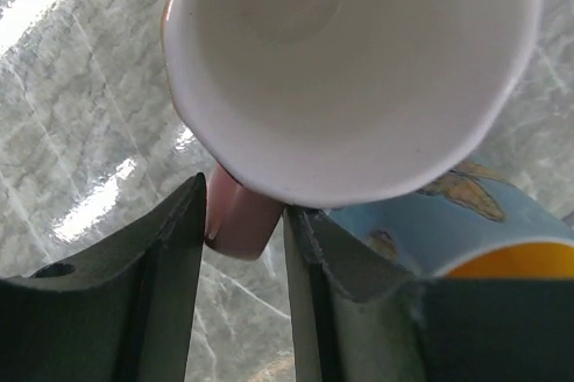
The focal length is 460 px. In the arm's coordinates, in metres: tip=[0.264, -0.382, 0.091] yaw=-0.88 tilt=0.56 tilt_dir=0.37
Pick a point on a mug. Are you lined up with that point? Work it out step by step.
Mug: at (351, 20)
Going straight down, the gripper lands at: (244, 188)
Gap right in the image ≈ 0.035 m
Gap up in the image ≈ 0.053 m
Image right, in the arm's axes = (cos(yaw), sin(yaw)) = (cos(-0.88), sin(-0.88)) = (0.637, -0.771)
Image up, in the arm's axes = (-sin(yaw), cos(yaw)) = (0.771, 0.637)
Move = gap right · image right + gap up · image up = 0.035 · (0.637, -0.771) + 0.053 · (0.771, 0.637) = (0.063, 0.007) m
New position = tip + move = (0.264, -0.382) + (0.063, 0.007) = (0.327, -0.375) m
Length of the move = √(0.063² + 0.007²) = 0.063 m
Lined up (within 0.02 m)? 0.063 ≥ 0.02, so no
